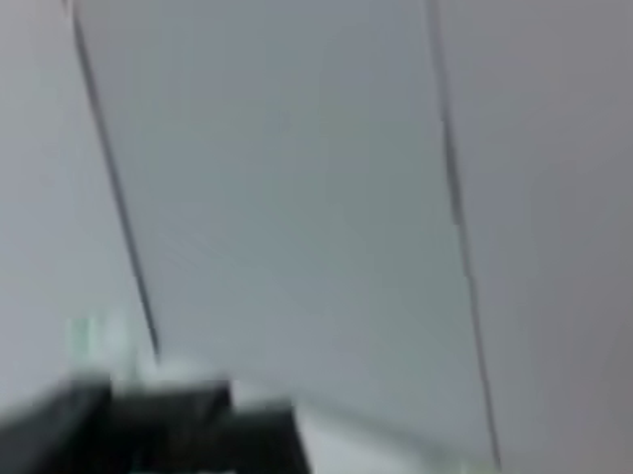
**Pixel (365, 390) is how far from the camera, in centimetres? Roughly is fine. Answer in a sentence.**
In this image, the depth of pixel (365, 390) is roughly 69 cm.

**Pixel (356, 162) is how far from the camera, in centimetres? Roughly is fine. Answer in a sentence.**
In this image, the depth of pixel (356, 162) is roughly 62 cm.

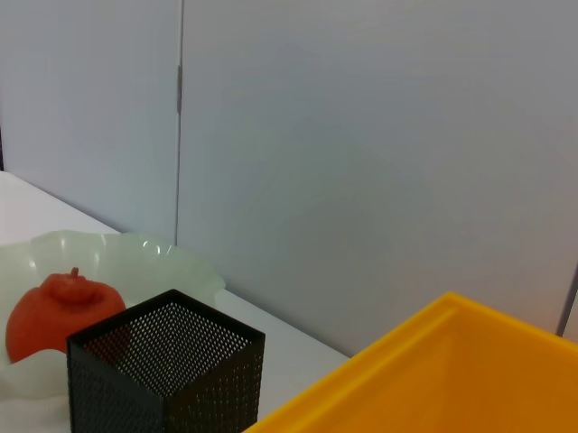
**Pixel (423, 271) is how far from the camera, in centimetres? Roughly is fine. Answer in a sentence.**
In this image, the depth of pixel (423, 271) is roughly 43 cm.

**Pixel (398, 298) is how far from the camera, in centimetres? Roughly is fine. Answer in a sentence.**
In this image, the depth of pixel (398, 298) is roughly 45 cm.

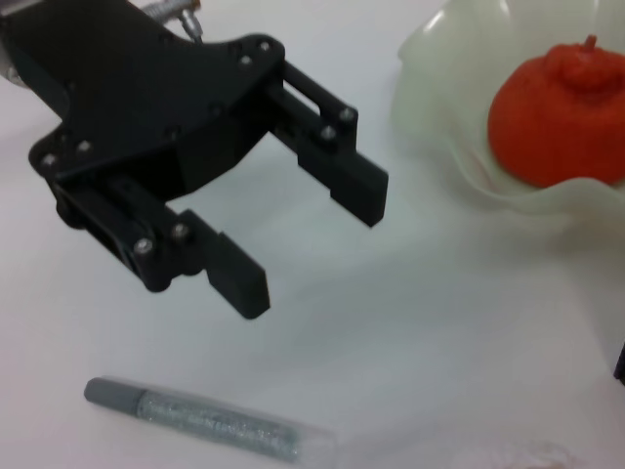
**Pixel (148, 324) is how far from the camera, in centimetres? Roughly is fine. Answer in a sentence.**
In this image, the depth of pixel (148, 324) is roughly 33 cm.

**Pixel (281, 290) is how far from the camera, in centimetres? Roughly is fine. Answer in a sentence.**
In this image, the depth of pixel (281, 290) is roughly 32 cm.

